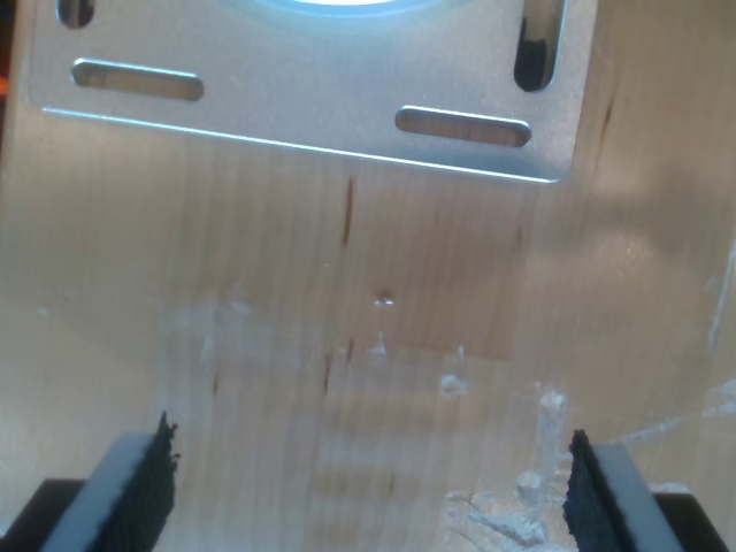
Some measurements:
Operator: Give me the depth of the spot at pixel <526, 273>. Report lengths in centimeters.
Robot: 17 centimeters.
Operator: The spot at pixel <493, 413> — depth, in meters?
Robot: 0.17 meters.
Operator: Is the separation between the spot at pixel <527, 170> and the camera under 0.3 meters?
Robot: Yes.
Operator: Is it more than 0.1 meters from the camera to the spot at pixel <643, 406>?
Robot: Yes.
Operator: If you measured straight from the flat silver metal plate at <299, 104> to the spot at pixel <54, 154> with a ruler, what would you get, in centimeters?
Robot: 6 centimeters.
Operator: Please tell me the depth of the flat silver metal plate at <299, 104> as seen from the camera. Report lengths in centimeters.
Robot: 16 centimeters.
